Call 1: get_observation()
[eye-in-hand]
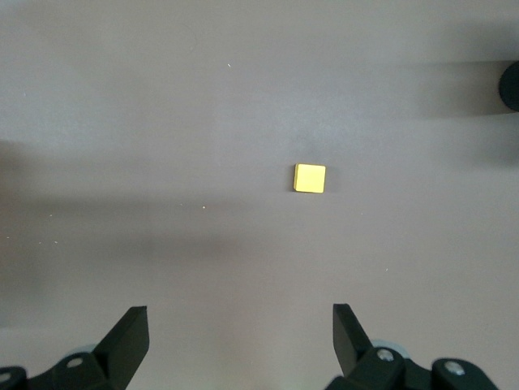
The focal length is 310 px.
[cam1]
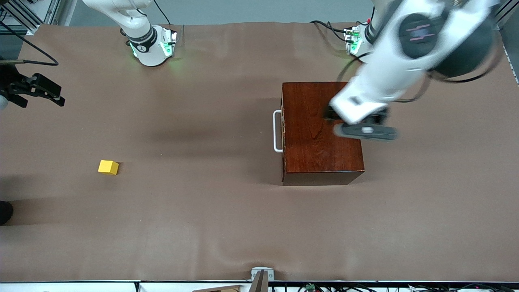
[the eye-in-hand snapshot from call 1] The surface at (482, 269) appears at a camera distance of 63 cm.
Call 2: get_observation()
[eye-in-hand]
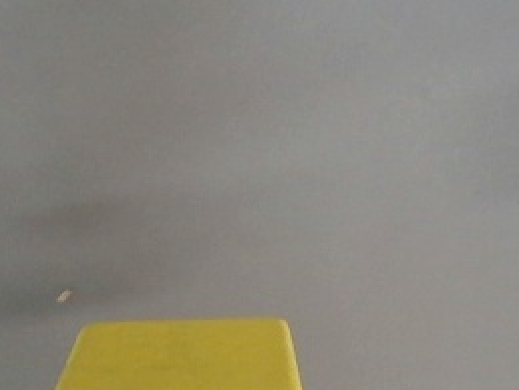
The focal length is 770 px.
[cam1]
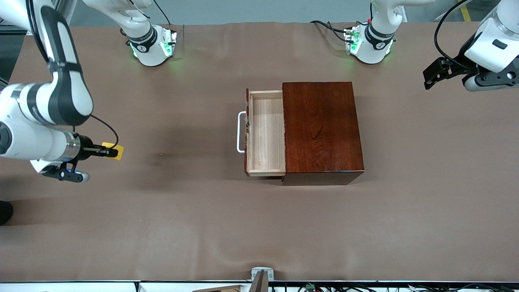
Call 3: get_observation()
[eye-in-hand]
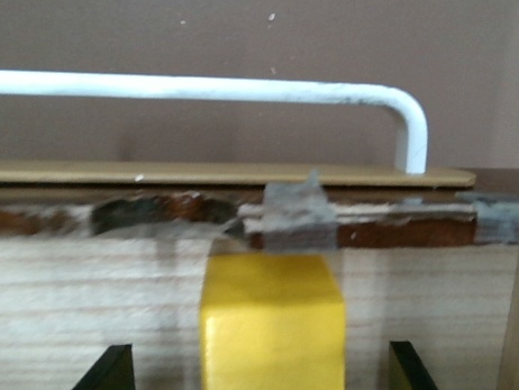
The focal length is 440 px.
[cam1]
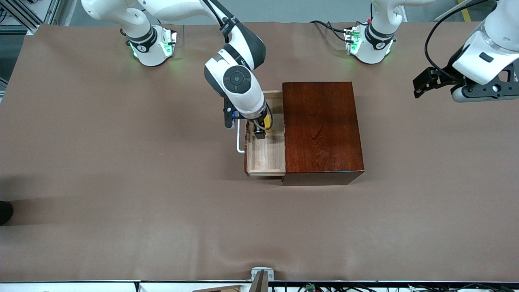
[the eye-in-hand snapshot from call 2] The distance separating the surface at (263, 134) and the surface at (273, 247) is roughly 6 cm.
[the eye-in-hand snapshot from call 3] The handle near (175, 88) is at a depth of 14 cm.
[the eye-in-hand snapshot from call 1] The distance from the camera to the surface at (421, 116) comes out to 60 cm.
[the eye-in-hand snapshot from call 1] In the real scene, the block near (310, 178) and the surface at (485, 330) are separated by 50 cm, point to point.
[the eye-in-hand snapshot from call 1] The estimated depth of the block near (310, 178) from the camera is 57 cm.
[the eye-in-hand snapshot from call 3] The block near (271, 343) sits 14 cm from the camera.
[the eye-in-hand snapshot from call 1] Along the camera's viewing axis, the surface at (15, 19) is 58 cm out.
